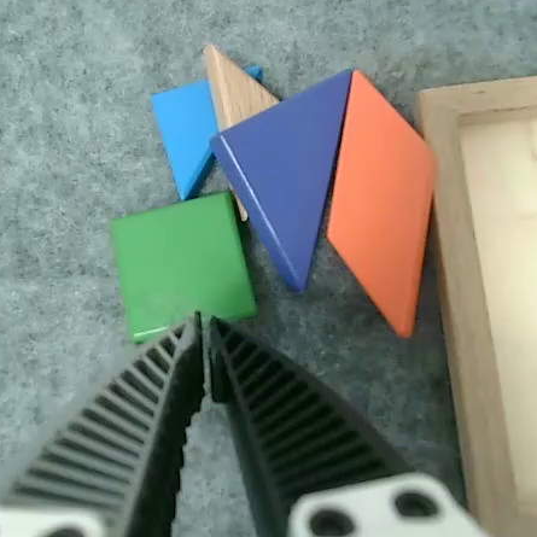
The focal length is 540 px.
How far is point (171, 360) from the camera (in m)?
0.110
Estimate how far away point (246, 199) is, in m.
0.141
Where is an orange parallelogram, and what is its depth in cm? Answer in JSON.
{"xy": [381, 214], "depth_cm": 14.4}
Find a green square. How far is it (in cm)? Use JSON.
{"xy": [181, 264], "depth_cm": 14.1}
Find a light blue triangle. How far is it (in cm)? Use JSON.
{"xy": [184, 132], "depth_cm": 15.7}
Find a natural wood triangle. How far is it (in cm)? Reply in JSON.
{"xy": [235, 91], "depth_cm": 14.8}
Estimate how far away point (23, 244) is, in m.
0.164
